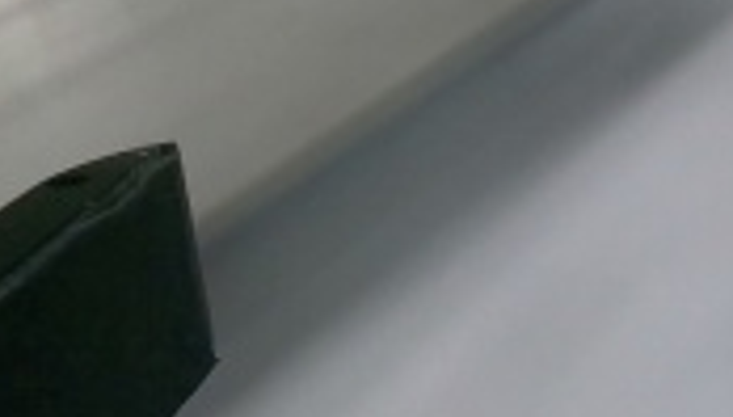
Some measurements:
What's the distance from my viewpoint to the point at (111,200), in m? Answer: about 0.083 metres
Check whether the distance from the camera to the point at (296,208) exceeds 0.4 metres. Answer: no
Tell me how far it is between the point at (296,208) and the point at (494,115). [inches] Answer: about 2.6 inches
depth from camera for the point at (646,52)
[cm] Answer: about 29.4 centimetres
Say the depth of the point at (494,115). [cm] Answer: about 28.0 centimetres
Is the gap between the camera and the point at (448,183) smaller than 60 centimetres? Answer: yes
